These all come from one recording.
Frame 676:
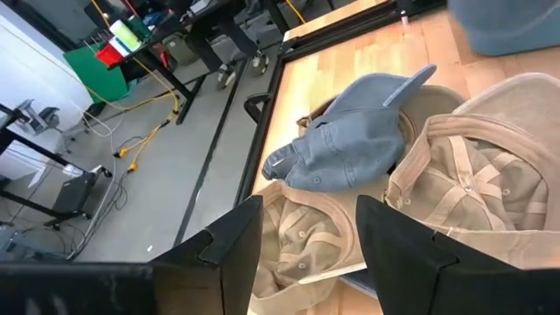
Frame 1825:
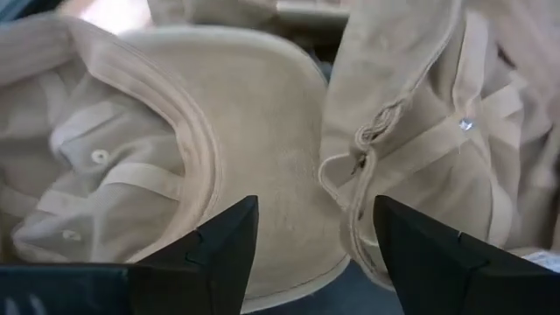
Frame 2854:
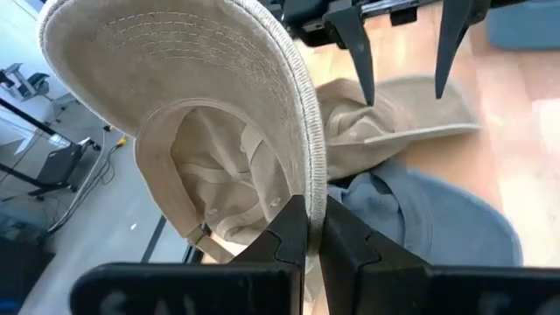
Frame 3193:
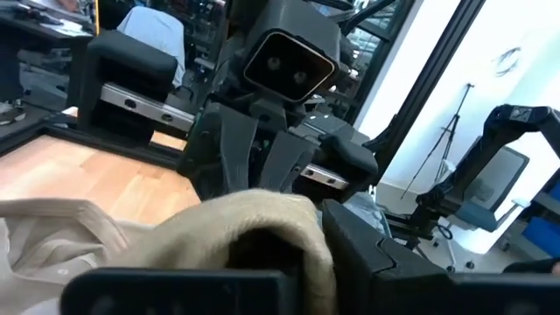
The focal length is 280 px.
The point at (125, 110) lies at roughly 0.17 m from the camera.
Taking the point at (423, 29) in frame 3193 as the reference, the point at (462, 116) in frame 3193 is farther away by 0.42 m.
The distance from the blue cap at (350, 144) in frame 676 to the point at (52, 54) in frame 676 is 5.22 m.
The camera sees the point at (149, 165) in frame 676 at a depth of 2.77 m.
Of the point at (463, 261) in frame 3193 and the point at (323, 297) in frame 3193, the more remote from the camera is the point at (463, 261) in frame 3193.
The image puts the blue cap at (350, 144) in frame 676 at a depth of 0.34 m.
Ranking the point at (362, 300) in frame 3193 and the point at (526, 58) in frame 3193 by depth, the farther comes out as the point at (526, 58) in frame 3193.
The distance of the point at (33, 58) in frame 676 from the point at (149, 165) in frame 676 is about 2.82 m.
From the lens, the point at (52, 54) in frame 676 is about 4.02 m away.
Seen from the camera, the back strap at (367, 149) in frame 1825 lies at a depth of 0.12 m.
